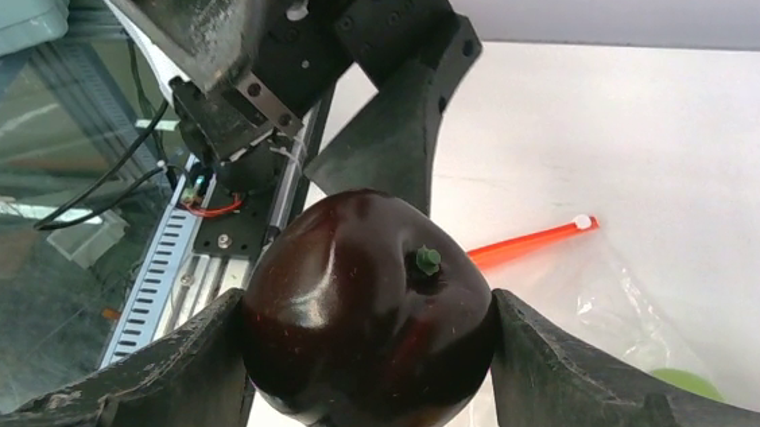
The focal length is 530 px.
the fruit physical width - 6 cm
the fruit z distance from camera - 11 cm
